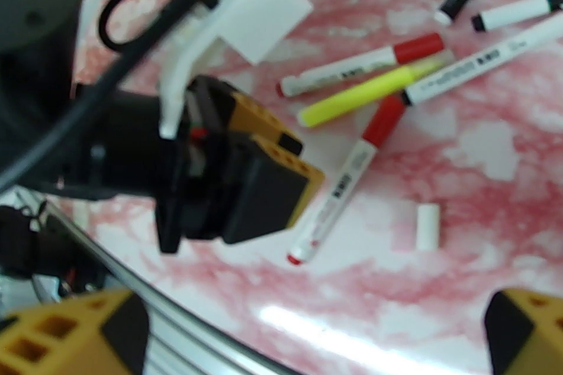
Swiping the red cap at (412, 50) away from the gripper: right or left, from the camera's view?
right

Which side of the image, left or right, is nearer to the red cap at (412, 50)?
right

